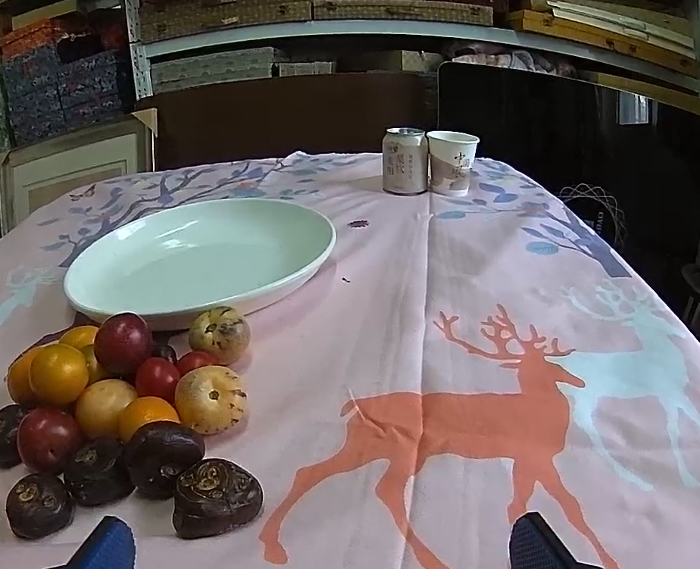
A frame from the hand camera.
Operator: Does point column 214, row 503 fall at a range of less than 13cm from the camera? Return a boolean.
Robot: False
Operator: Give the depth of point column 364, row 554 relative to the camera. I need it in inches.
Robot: ~6.9in
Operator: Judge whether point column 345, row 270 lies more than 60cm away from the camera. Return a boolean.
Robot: False
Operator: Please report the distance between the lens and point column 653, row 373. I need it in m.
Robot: ~0.285m
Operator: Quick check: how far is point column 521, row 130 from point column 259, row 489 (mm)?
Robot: ~1303mm
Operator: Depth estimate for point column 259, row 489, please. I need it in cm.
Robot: ~20.0cm
